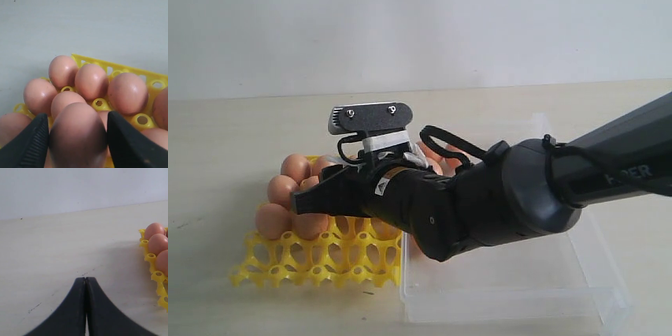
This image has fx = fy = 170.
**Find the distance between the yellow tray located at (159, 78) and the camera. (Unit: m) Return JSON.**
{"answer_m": 0.220}

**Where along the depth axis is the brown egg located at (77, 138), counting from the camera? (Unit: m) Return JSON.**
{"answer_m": 0.098}

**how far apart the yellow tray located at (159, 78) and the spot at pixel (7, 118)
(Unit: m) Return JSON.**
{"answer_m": 0.185}

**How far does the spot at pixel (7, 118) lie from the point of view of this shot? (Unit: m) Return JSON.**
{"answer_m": 0.188}

